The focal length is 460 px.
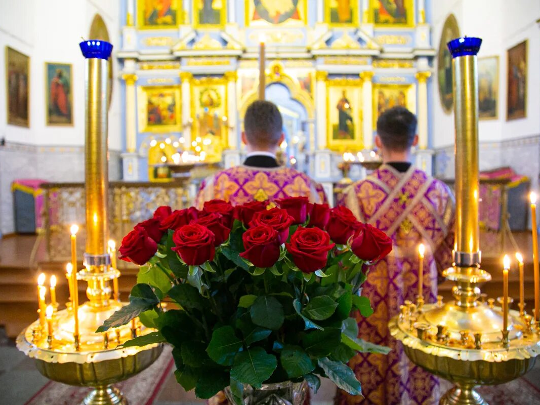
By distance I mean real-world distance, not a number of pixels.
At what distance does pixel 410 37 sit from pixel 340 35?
1982 mm

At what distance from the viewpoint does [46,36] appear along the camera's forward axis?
10.0 metres

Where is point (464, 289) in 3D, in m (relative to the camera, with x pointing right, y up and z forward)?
(0.52, -0.23, 1.25)

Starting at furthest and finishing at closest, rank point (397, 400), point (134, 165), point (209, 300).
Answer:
point (134, 165) > point (397, 400) > point (209, 300)

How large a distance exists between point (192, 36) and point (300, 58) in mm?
3053

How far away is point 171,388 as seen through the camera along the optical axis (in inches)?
130

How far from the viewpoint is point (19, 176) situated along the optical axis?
30.2 feet

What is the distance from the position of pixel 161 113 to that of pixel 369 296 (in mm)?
11588

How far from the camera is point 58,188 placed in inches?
220

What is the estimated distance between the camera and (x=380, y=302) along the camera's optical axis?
2388 millimetres

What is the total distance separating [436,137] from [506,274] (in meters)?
12.6

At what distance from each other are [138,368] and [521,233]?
8766 millimetres

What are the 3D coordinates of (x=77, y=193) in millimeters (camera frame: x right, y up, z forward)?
(-4178, 192, 9986)

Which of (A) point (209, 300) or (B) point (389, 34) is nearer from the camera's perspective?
(A) point (209, 300)

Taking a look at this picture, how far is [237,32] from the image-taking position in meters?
12.9

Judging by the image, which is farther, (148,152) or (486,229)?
(148,152)

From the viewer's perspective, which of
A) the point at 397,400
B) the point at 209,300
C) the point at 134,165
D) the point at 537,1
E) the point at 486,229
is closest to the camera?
the point at 209,300

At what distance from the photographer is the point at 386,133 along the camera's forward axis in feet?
7.51

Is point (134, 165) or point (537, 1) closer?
point (537, 1)

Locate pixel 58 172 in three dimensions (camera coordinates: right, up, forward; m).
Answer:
(-4.88, 0.70, 10.61)

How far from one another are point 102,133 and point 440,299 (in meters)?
1.08

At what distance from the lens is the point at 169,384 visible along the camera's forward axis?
338 centimetres

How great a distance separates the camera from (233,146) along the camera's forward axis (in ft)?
41.3
